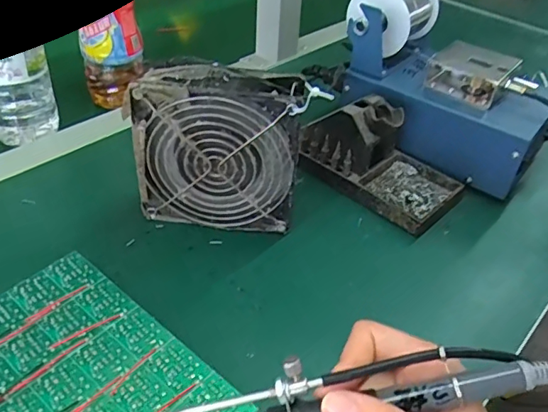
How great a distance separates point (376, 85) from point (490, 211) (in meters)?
0.153

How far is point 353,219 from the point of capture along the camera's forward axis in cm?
43.5

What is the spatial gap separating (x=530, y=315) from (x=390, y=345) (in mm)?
182

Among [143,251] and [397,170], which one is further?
[397,170]

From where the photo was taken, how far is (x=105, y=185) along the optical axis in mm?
454

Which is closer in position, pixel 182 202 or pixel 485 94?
pixel 182 202

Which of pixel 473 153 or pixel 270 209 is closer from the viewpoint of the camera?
pixel 270 209

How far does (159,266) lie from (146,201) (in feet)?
0.194

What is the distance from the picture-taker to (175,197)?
0.404 m

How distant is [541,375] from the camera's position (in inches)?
8.93

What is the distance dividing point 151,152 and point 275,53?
33.2 cm

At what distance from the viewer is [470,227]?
1.461 ft

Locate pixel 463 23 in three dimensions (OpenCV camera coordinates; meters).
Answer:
(0.329, -0.316, 0.902)

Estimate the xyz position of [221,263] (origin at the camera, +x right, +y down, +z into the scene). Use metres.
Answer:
(-0.039, 0.043, 0.389)

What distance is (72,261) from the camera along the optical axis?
36.3 centimetres

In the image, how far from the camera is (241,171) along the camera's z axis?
38.3 centimetres

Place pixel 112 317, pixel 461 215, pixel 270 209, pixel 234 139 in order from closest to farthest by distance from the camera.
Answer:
pixel 112 317 < pixel 234 139 < pixel 270 209 < pixel 461 215

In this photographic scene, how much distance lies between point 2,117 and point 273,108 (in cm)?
30.1

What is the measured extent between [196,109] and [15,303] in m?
0.172

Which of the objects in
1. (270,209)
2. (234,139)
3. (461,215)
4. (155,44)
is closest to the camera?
(234,139)

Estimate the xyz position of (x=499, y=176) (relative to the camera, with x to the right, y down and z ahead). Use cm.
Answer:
(19.6, -2.6, 45.3)

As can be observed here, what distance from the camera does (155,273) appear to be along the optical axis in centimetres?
37.7

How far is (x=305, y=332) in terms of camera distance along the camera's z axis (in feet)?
1.184
